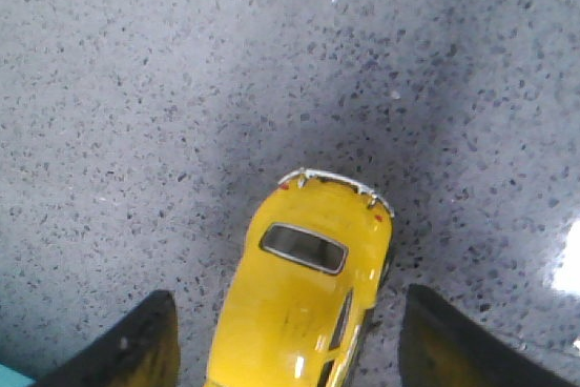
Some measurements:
How should the jaws travel relative to themselves to get to the yellow beetle at <312, 268>?
Answer: right by 9 mm, up by 5 mm, forward by 30 mm
